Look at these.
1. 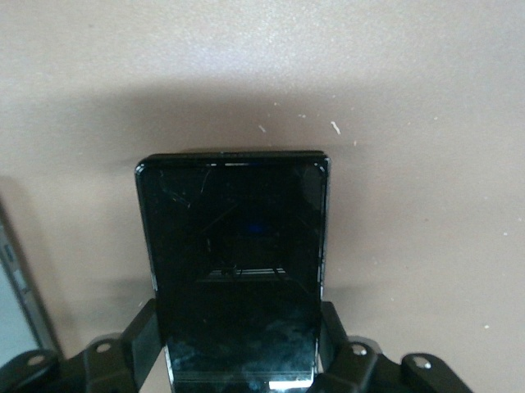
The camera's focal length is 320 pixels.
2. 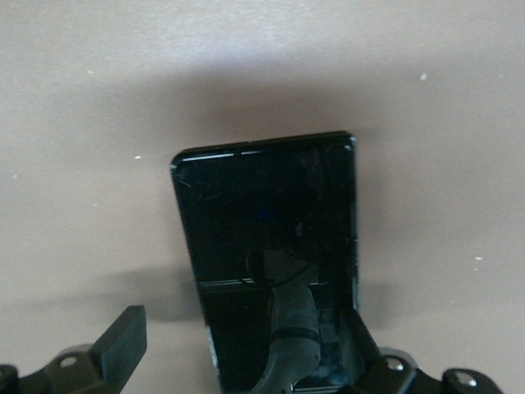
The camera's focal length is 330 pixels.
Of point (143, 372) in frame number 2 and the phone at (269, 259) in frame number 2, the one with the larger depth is point (143, 372) in frame number 2.
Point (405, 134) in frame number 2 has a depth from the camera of 0.128 m.
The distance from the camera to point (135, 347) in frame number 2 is 0.140 m.
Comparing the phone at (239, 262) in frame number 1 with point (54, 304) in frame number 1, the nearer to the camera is the phone at (239, 262) in frame number 1.
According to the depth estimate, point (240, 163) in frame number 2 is 0.126 m from the camera.
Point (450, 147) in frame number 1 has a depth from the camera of 0.131 m.
